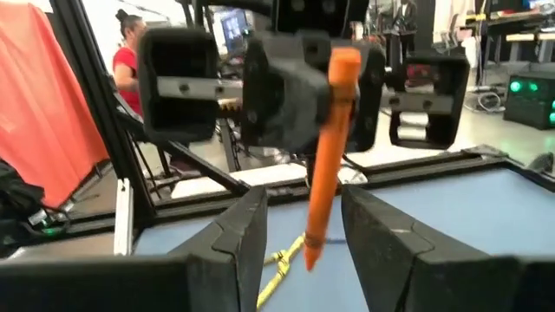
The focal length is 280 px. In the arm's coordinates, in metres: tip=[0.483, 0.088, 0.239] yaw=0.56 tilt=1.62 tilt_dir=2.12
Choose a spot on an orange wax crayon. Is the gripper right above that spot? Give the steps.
Orange wax crayon: pixel (329, 156)
Spot straight below the gripper: (303, 208)
Error right in the picture ≈ 0.010 m
Error up in the picture ≈ -0.004 m
Picture right, in the arm's axes = (cos(yaw), sin(yaw)) = (cos(0.56), sin(0.56)) = (0.847, 0.531)
Picture up, in the arm's axes = (-sin(yaw), cos(yaw)) = (-0.531, 0.847)
Move = error right · picture right + error up · picture up = 0.010 · (0.847, 0.531) + (-0.004) · (-0.531, 0.847) = (0.011, 0.002) m
Goal = tip + move = (0.483, 0.088) + (0.011, 0.002) = (0.494, 0.090) m
Distance to move = √(0.011² + 0.002²) = 0.011 m
Lined up (within 0.02 m)? 0.011 < 0.02, so yes
